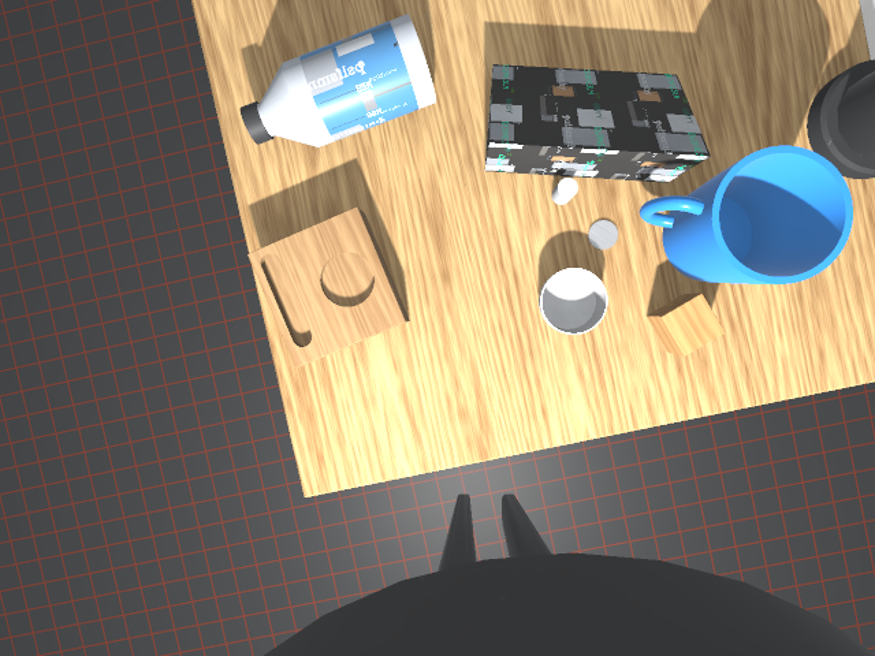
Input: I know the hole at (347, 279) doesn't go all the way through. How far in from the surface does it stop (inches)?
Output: About 0.3 in.
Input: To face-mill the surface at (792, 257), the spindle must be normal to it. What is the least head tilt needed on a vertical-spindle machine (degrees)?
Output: About 87°.
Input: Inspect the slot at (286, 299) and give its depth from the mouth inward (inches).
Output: About 0.4 in.
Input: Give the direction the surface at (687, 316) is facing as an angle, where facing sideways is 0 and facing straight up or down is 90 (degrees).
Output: About 90°.
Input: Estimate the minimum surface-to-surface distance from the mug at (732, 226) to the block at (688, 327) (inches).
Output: About 0.5 in.
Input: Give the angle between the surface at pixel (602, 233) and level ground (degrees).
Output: About 0°.
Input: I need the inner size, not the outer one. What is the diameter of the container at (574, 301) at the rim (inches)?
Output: About 2.0 in.
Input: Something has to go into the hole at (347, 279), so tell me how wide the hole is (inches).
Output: About 1.7 in.
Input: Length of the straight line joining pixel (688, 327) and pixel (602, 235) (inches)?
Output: About 4.0 in.
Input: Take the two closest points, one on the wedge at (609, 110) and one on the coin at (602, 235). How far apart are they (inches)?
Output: About 1.4 in.
